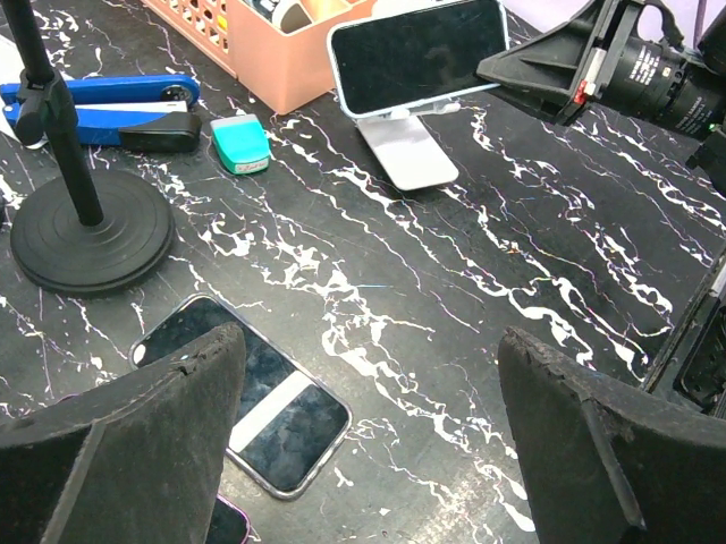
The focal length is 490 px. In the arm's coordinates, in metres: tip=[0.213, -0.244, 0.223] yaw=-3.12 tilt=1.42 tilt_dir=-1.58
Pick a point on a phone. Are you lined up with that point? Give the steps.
Phone: pixel (408, 56)
Spot straight below the gripper: (304, 461)
Gap right in the image ≈ 0.049 m
Gap up in the image ≈ 0.295 m
Image right, in the arm's axes = (cos(yaw), sin(yaw)) = (cos(-3.12), sin(-3.12)) = (-1.000, -0.022)
Image up, in the arm's axes = (-sin(yaw), cos(yaw)) = (0.022, -1.000)
Move = gap right × image right + gap up × image up = 0.049 × (-1.000, -0.022) + 0.295 × (0.022, -1.000) = (-0.043, -0.296) m
Goal = tip + move = (0.213, -0.244) + (-0.043, -0.296) = (0.170, -0.540) m
Length of the move = √((-0.043)² + (-0.296)²) = 0.299 m
Lined up (within 0.02 m)? 0.299 ≥ 0.02, so no
